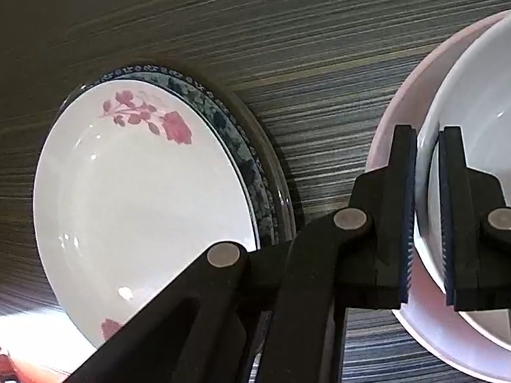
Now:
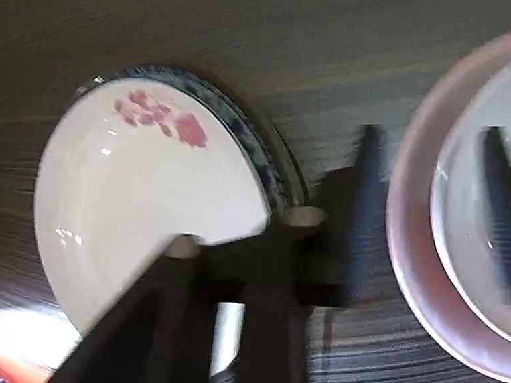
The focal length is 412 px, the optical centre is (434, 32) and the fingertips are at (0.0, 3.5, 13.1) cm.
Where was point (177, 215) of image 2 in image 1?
[166, 214]
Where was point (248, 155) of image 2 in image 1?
[230, 149]
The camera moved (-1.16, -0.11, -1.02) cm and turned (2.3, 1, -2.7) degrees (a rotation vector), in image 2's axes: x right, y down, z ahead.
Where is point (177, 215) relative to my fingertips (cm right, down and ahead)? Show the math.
In image 1: (166, 214)
Lens distortion: too large to triangulate
Estimated depth ≈ 18.5 cm
Right of the camera ≈ -14.7 cm
Down from the camera ≈ 10.5 cm
From the fingertips = (right, down, depth) - fingertips = (-14.7, 10.5, 18.5) - (0.0, 3.5, 13.1) = (-14.7, 7.0, 5.4) cm
Would the fingertips close on that exact spot? no
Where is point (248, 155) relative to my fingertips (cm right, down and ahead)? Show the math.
In image 1: (230, 149)
Lens distortion: too large to triangulate
Estimated depth ≈ 18.7 cm
Right of the camera ≈ -9.4 cm
Down from the camera ≈ 6.2 cm
From the fingertips = (right, down, depth) - fingertips = (-9.4, 6.2, 18.7) - (0.0, 3.5, 13.1) = (-9.4, 2.7, 5.6) cm
Would the fingertips close on that exact spot? no
